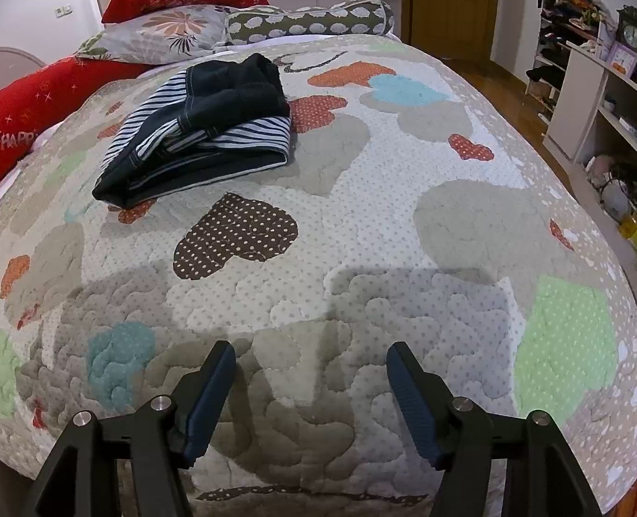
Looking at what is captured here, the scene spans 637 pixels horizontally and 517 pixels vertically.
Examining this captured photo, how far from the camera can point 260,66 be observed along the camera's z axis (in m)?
0.209

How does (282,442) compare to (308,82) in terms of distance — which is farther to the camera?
(308,82)

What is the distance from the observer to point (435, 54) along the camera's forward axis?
2052 millimetres

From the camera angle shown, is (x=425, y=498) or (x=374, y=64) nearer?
(x=425, y=498)

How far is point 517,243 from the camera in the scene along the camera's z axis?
0.156 metres

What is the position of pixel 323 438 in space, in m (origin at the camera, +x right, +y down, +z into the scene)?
(0.003, 0.076, 0.105)

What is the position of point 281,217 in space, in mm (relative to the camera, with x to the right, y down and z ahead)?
(-23, -25, 178)

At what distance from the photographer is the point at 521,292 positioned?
0.136 m

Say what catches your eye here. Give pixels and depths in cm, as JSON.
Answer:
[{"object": "quilt", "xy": [409, 172], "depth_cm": 19.9}]

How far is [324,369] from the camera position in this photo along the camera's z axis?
120 mm

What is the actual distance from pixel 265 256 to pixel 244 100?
123 millimetres

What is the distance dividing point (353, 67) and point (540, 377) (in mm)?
409

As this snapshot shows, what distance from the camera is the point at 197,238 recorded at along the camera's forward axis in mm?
173

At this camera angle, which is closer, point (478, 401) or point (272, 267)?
point (478, 401)

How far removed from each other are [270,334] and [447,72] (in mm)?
459

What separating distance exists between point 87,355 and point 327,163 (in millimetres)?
211

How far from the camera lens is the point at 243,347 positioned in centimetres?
12.7

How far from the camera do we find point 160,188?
204 mm
